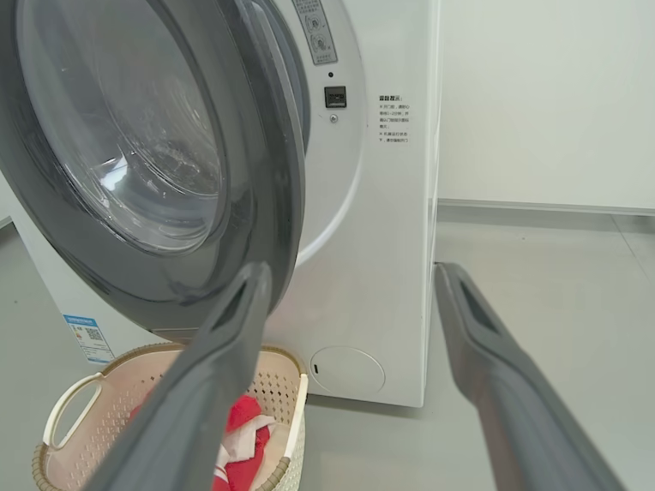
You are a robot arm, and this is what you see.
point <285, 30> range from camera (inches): 15.6
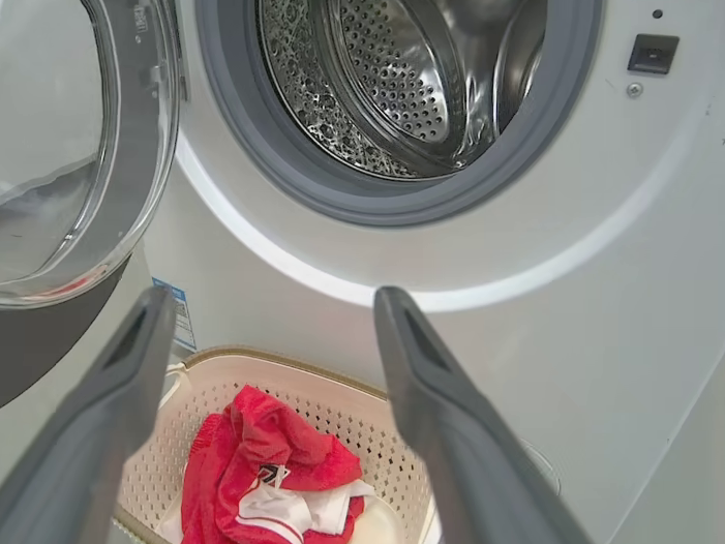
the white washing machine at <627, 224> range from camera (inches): 14.2
